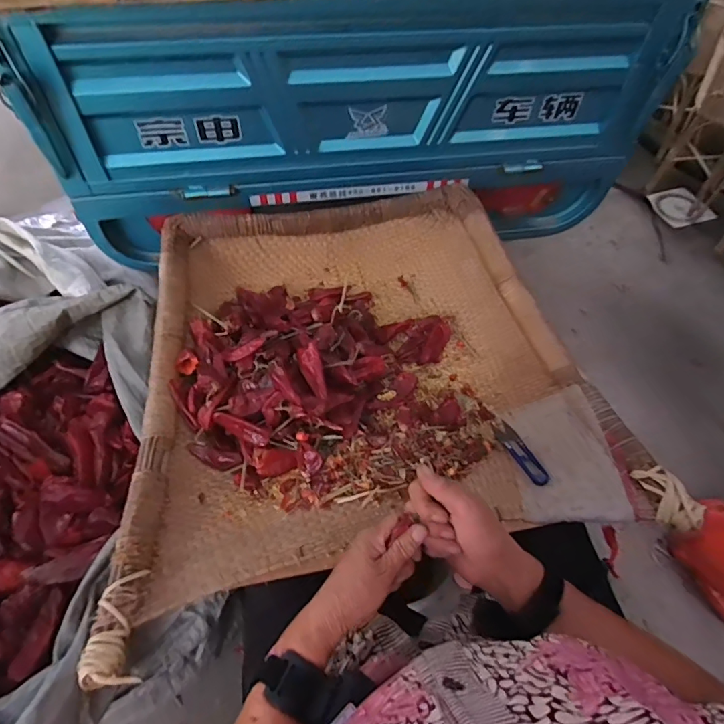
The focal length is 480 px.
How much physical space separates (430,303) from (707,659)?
36.29 inches

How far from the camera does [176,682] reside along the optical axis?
544mm

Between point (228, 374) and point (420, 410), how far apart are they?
0.285 meters

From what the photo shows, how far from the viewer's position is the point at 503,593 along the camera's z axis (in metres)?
0.436

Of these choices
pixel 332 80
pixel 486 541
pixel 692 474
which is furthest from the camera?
pixel 692 474

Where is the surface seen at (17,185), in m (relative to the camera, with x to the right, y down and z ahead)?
(-1.345, -0.688, 1.855)

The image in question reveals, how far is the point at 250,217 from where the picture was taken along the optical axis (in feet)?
2.678

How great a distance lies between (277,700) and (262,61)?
2.694ft

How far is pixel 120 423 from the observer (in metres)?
0.653

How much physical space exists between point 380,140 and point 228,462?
0.639 m

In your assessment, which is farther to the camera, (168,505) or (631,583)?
(631,583)

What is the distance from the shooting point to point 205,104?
783 millimetres

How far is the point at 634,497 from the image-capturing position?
0.593m

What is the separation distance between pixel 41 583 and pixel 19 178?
75.17 inches

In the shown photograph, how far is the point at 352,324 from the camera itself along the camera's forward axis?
79.1 cm

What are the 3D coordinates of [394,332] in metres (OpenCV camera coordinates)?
(0.055, -0.050, 0.804)

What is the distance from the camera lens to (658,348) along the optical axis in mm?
1517

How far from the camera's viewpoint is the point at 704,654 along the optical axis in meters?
0.974

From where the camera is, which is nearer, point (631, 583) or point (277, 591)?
point (277, 591)

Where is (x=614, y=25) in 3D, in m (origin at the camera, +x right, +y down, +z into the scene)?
(0.425, -0.566, 0.801)

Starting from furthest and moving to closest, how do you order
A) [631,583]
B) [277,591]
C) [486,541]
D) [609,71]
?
1. [631,583]
2. [609,71]
3. [277,591]
4. [486,541]

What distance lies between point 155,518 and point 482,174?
2.843ft

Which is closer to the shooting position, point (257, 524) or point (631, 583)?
point (257, 524)
